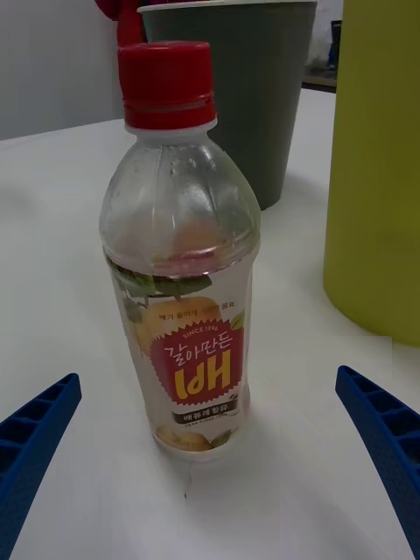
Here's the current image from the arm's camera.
Which is nearer in depth, the point at <222, 492> or the bottle located at <183, 253>?
Answer:
the bottle located at <183, 253>
distance from camera to the red cap located at <166, 85>?
Answer:
4.0 in
Range to the point at <306, 25>?
Answer:
13.9 in
Which is nearer to us in this shot, the point at <203, 194> or the point at <160, 530>?
Answer:
the point at <203, 194>
